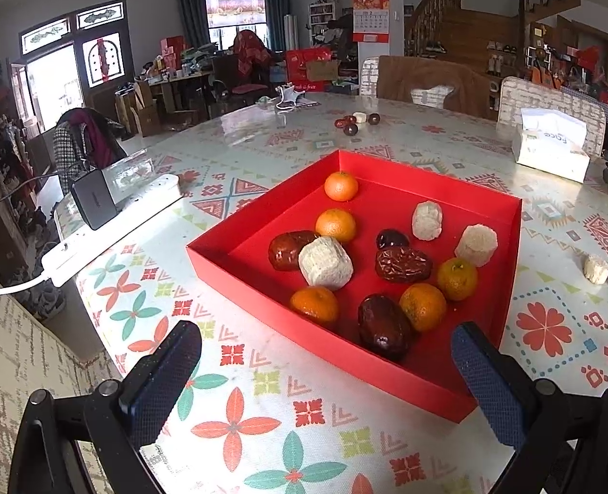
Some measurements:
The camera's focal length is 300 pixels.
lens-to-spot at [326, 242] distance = 0.22m
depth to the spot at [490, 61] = 2.36m
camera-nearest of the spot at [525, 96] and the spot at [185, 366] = the spot at [185, 366]
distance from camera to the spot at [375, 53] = 2.18m
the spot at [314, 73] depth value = 2.44m
